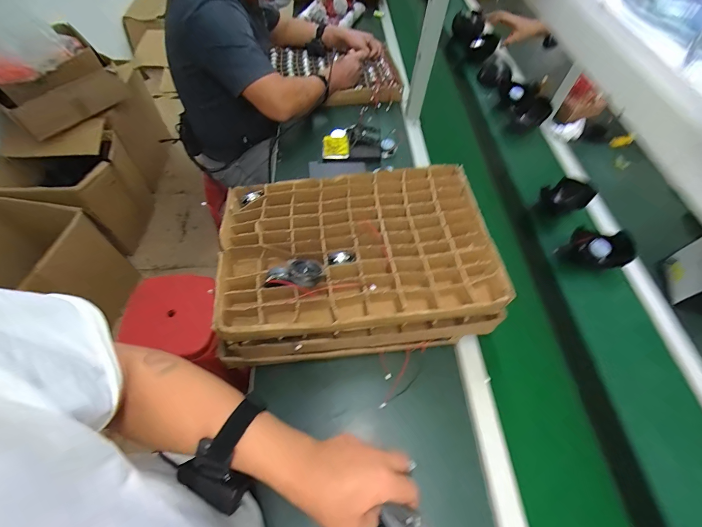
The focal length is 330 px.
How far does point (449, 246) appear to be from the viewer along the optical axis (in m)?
0.557

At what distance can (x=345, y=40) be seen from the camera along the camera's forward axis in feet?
3.394

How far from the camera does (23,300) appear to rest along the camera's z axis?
0.230 m

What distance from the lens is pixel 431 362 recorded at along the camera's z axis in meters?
0.608

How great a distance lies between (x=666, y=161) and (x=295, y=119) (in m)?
0.783

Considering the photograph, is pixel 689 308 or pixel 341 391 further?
pixel 689 308

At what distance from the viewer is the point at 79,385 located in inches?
8.99

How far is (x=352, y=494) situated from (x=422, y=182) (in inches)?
19.74

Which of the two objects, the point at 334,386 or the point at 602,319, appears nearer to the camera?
the point at 334,386

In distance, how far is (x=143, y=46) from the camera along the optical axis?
991 mm

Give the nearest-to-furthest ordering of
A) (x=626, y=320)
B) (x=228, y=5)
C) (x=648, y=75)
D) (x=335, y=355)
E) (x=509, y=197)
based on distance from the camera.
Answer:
(x=648, y=75)
(x=335, y=355)
(x=228, y=5)
(x=626, y=320)
(x=509, y=197)

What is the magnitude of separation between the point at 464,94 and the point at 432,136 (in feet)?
0.563

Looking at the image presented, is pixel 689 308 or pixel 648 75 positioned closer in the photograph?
pixel 648 75

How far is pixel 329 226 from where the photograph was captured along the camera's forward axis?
1.900 ft

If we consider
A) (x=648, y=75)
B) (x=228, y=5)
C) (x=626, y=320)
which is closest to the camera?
(x=648, y=75)

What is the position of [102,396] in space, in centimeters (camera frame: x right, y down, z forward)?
(-18.6, 10.0, 24.6)

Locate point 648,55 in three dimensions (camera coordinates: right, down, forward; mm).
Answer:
(278, -195, 306)

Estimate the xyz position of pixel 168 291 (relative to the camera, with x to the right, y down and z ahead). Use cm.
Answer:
(-51.9, 8.1, 93.4)

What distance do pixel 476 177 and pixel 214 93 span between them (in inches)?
32.89

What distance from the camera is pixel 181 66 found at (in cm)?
74.8

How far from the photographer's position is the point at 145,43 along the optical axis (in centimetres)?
98.4

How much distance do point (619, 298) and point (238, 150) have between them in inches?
45.94

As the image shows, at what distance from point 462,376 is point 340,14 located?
1.264 m
